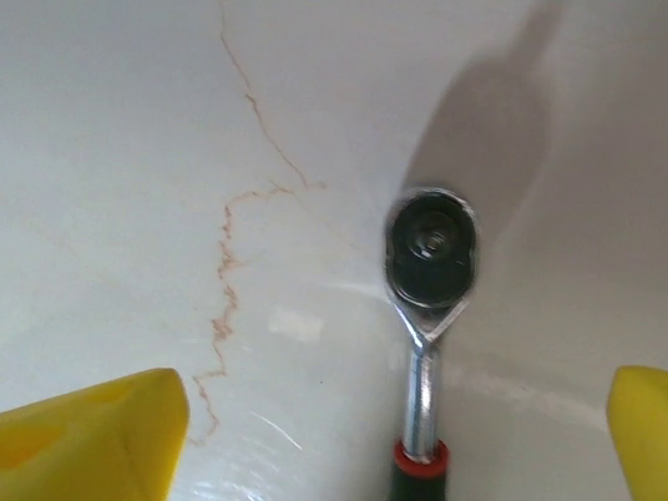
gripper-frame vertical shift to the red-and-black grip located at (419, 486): down by 67 millimeters
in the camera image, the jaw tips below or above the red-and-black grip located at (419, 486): above
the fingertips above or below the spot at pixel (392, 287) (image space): below
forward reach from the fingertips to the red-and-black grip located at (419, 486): 27 millimeters
